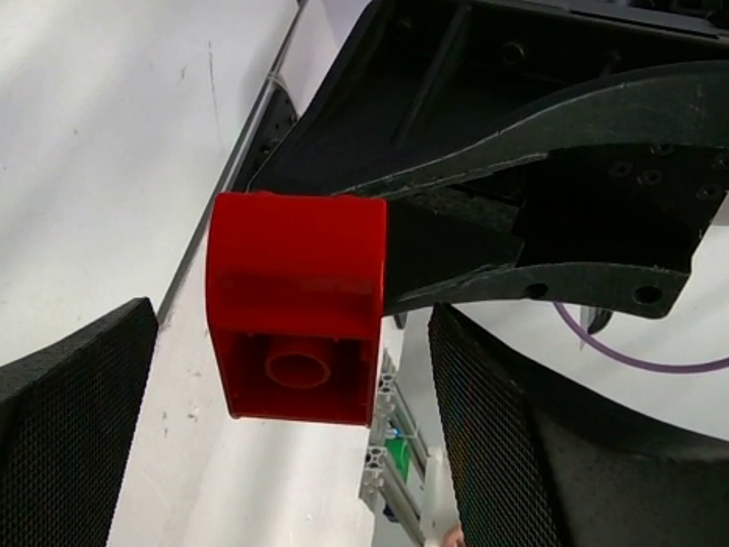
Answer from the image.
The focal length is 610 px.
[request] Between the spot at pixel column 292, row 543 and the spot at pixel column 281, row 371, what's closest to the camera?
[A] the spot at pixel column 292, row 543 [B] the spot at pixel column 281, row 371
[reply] B
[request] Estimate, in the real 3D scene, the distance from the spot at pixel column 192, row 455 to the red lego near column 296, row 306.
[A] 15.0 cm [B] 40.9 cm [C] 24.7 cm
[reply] B
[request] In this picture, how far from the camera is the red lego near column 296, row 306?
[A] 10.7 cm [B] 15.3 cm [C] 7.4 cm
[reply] A
